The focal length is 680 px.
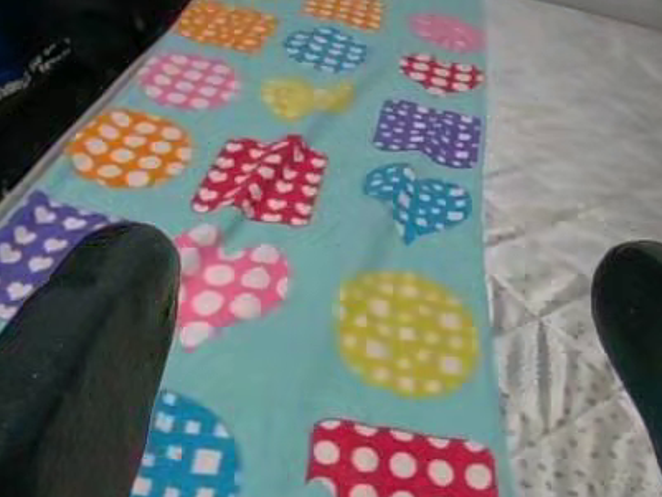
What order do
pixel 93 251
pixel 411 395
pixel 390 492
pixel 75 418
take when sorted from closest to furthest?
pixel 75 418
pixel 93 251
pixel 390 492
pixel 411 395

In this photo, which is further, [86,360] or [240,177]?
[240,177]

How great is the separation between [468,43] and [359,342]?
27.05 inches

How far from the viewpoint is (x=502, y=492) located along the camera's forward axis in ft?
1.571

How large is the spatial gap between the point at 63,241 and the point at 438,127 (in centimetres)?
47.5

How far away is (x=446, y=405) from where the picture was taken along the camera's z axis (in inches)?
20.76

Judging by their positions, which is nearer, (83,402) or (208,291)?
(83,402)

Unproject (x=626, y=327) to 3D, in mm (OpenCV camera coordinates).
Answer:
(42, 11, 95)

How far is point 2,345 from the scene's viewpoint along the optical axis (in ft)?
0.226

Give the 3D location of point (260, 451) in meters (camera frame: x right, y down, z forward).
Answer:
(-0.048, 0.139, 0.470)

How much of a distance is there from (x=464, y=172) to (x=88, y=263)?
731 millimetres

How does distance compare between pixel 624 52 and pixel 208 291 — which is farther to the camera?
pixel 624 52

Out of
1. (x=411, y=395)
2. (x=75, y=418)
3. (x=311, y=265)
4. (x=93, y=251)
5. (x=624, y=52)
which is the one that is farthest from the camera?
(x=624, y=52)

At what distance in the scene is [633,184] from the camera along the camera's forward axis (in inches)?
33.06

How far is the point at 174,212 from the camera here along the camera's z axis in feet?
2.113

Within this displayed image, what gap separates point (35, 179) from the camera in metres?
0.644

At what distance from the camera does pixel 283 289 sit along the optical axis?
0.588m

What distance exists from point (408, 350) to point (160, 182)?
0.299 m

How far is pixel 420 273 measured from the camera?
63.6 centimetres

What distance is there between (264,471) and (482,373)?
202 mm

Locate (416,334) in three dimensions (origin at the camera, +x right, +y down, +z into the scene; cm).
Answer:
(7.3, 7.3, 57.7)

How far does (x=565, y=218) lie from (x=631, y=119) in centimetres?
32.6

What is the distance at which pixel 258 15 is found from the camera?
996mm
